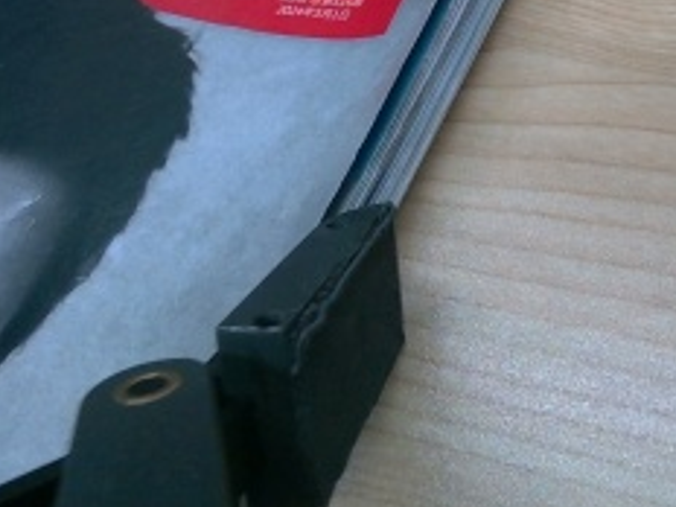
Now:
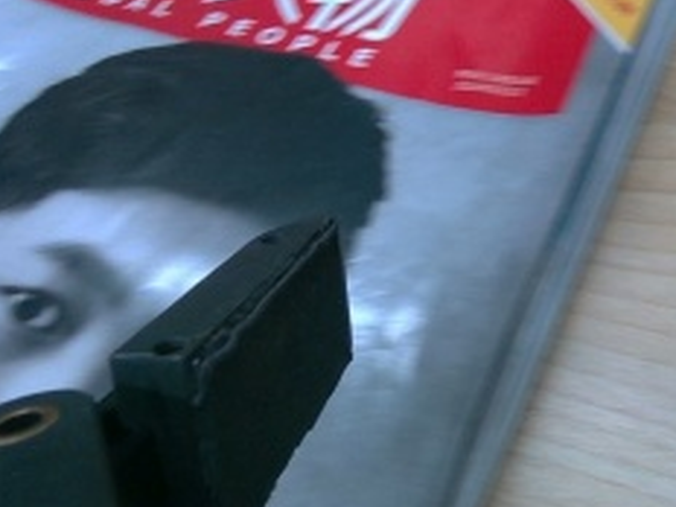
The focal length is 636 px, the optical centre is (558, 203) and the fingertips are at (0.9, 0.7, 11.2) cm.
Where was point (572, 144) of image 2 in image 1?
[391, 66]
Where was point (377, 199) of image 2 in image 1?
[179, 137]
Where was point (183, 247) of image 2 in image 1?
out of view
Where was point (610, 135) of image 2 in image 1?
[431, 55]
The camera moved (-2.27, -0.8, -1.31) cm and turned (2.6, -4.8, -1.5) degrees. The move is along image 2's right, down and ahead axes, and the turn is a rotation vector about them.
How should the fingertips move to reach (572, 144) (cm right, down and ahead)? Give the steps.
Match in image 1: (391, 66)
Lens distortion: small
With the camera's turn undone = (391, 66) rotated by (-2.6, 4.8, 1.5) degrees = (451, 95)
Parallax in x = 451 - 572 = -121 px
Pixels from centre = 451 - 558 = -107 px
Depth = (focal length · move right - pixels from centre · move ahead) / parallax = (636 · (-2.27) - (-107) · (-1.31)) / (-121) = (-1443.72 - 140.17) / (-121) = -1583.89 / (-121) = 13.1 cm
Right of the camera = (x - centre x) · depth / focal length = (572 - 558) · 13.1 / 636 = 0.3 cm
Down from the camera = (y - centre y) · depth / focal length = (144 - 203) · 13.1 / 636 = -1.2 cm
From the fingertips = (right, down, depth) - fingertips = (0.3, -1.2, 13.1) - (0.9, 0.7, 11.2) = (-0.6, -1.9, 1.9) cm
Between the fingers? no
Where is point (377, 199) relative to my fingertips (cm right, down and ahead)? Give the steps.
Match in image 1: (179, 137)
Lens distortion: small
With the camera's turn undone = (179, 137) rotated by (-2.6, 4.8, 1.5) degrees = (251, 160)
Parallax in x = 251 - 377 = -126 px
Pixels from centre = 251 - 558 = -307 px
Depth = (focal length · move right - pixels from centre · move ahead) / parallax = (636 · (-2.27) - (-307) · (-1.31)) / (-126) = (-1443.72 - 402.17) / (-126) = -1845.89 / (-126) = 14.6 cm
Right of the camera = (x - centre x) · depth / focal length = (377 - 558) · 14.6 / 636 = -4.2 cm
Down from the camera = (y - centre y) · depth / focal length = (199 - 203) · 14.6 / 636 = -0.1 cm
From the fingertips = (right, down, depth) - fingertips = (-4.2, -0.1, 14.6) - (0.9, 0.7, 11.2) = (-5.1, -0.8, 3.4) cm
Between the fingers? no
